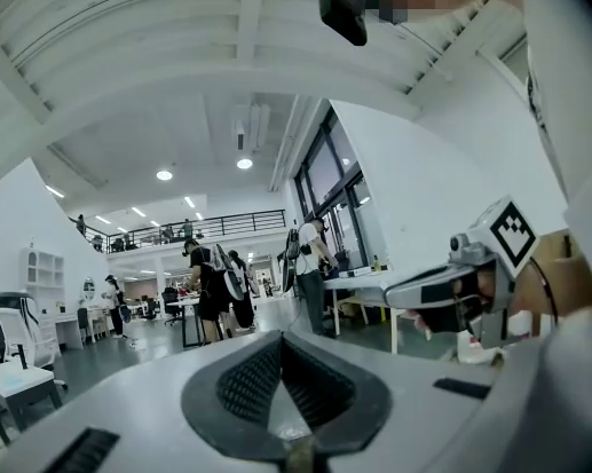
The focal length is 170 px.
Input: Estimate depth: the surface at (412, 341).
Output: 148 cm
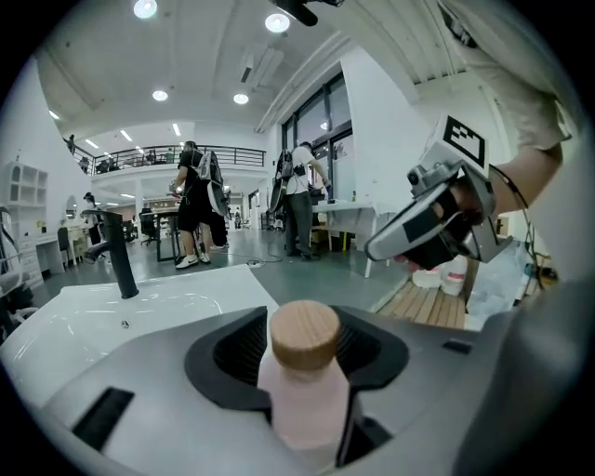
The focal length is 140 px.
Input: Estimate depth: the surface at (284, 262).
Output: 192 cm
